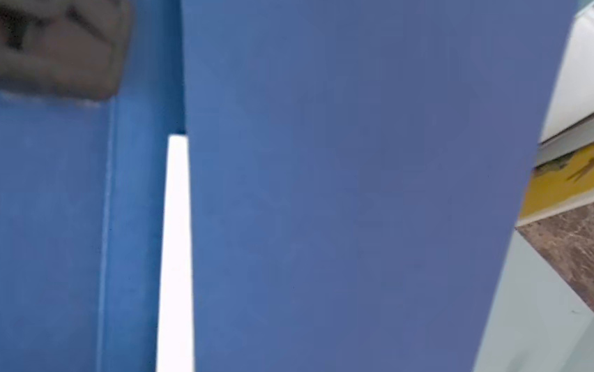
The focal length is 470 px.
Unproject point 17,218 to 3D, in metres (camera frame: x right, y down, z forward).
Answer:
(-0.046, 0.005, 0.069)

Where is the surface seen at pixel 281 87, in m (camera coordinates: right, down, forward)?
(-0.004, -0.019, 0.101)

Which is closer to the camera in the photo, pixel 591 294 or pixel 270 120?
pixel 270 120

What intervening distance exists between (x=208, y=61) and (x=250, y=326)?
5.0 cm

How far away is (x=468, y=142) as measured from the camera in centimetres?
12.3

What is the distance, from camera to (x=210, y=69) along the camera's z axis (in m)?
0.092

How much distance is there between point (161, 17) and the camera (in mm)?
86

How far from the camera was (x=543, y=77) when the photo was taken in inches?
5.14

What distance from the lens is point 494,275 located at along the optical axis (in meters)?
0.131

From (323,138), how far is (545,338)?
404mm

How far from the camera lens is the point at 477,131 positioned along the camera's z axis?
124mm

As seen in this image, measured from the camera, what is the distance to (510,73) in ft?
0.414

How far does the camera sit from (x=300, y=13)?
10.2cm

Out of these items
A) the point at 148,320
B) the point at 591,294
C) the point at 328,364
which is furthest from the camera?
the point at 591,294

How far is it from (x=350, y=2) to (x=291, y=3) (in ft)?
0.043

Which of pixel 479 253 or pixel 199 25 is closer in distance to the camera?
pixel 199 25

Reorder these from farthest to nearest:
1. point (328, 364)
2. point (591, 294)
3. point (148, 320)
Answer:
point (591, 294), point (328, 364), point (148, 320)

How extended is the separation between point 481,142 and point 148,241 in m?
0.081

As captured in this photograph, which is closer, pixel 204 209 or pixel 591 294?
pixel 204 209

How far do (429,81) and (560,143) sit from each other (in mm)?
227

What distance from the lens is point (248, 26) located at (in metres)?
0.097

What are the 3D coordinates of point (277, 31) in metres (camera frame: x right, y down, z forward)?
(-0.005, -0.029, 0.100)
